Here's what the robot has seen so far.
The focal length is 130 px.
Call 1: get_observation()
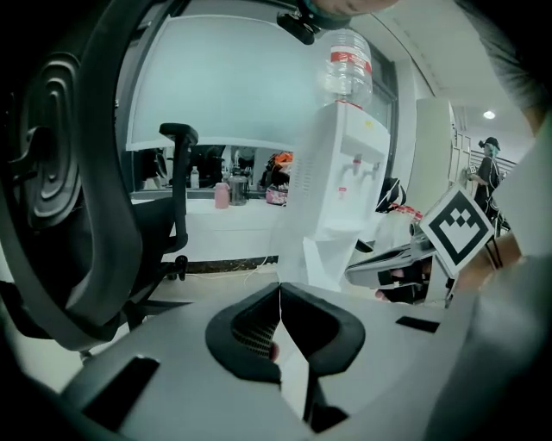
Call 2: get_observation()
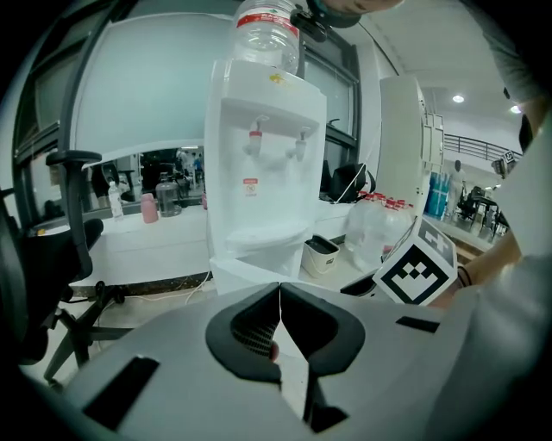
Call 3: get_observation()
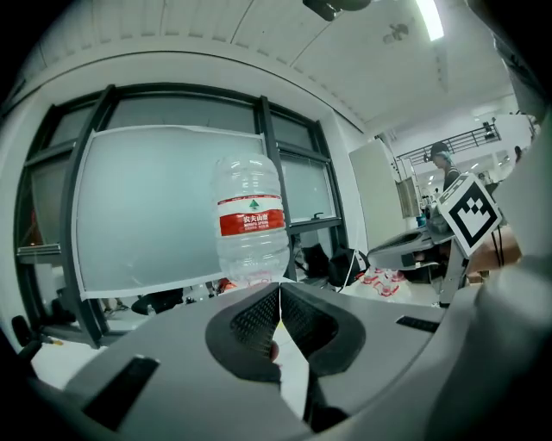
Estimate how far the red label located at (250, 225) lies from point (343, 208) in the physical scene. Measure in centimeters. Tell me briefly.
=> I get 149.9 centimetres.
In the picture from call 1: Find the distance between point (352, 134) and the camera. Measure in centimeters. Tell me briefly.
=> About 30.6 centimetres.
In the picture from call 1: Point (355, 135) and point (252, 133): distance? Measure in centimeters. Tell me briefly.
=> 71.5 centimetres or so.
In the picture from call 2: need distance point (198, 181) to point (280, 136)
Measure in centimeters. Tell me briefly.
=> Close to 73.7 centimetres.
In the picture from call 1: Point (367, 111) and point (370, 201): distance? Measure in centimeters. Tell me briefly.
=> Around 130.0 centimetres, point to point.
